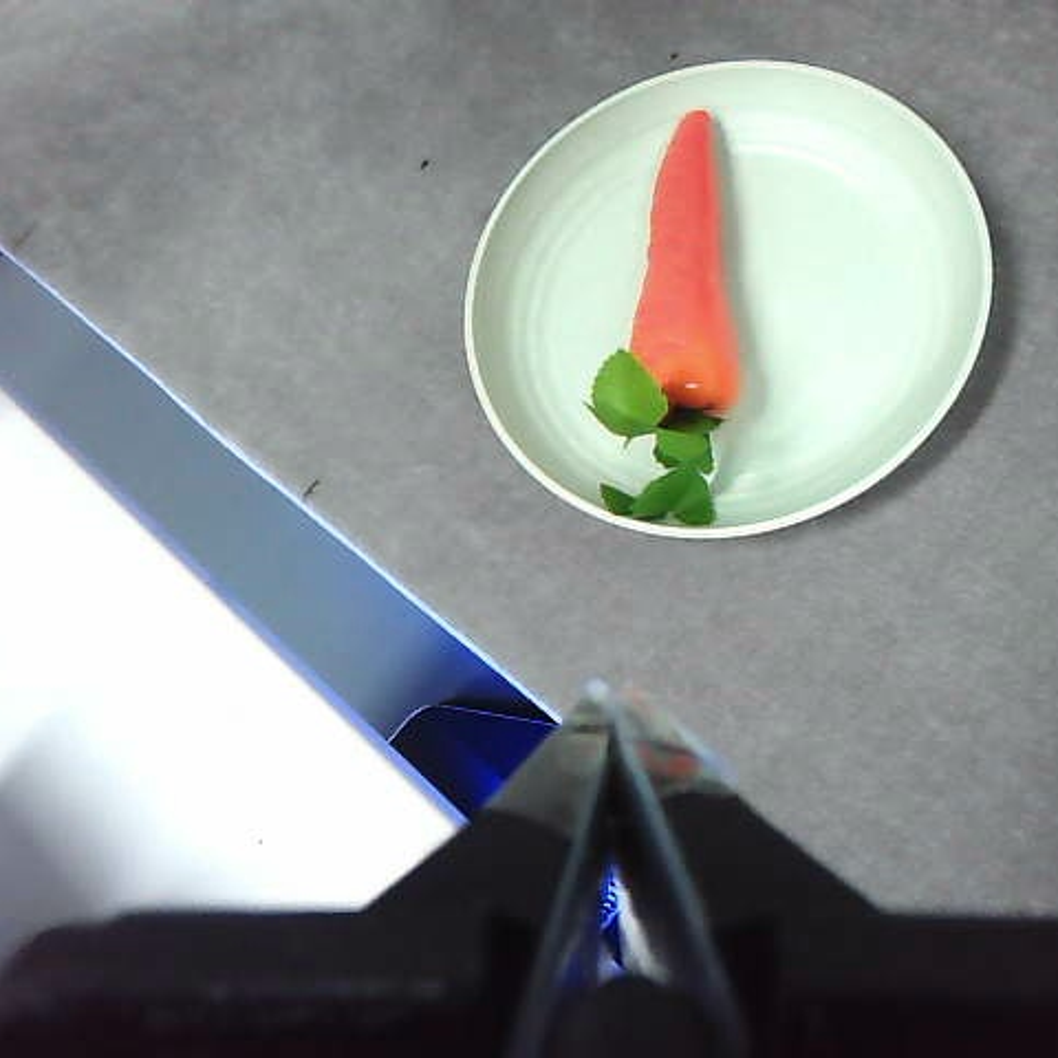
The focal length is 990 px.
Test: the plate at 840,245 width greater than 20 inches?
no
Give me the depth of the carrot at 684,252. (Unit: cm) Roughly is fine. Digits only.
37
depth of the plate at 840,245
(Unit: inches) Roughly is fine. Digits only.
16
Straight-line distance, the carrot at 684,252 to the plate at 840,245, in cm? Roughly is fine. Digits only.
7
